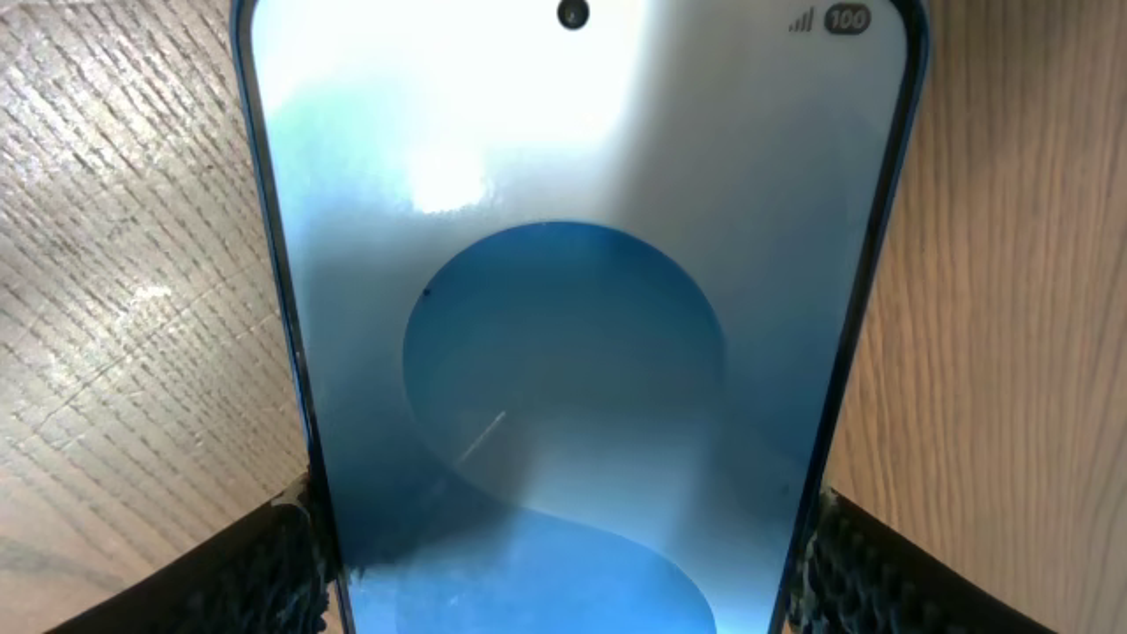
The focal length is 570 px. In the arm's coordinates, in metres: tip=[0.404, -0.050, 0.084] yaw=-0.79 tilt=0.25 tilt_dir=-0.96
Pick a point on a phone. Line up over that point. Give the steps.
Phone: pixel (576, 178)
Spot straight below the gripper: (562, 520)
Gap right in the picture: about 0.002 m
Gap up in the picture: about 0.057 m
Picture right, in the arm's axes = (cos(yaw), sin(yaw)) = (cos(-0.79), sin(-0.79)) = (0.704, -0.710)
Picture up, in the arm's axes = (-sin(yaw), cos(yaw)) = (0.710, 0.704)
Move = gap right * picture right + gap up * picture up = 0.002 * (0.704, -0.710) + 0.057 * (0.710, 0.704) = (0.042, 0.039) m
Target = tip + move = (0.404, -0.050) + (0.042, 0.039) = (0.446, -0.011) m
Distance to move = sqrt(0.042^2 + 0.039^2) = 0.057 m
Lined up already (within 0.02 m)? 0.057 >= 0.02, so no
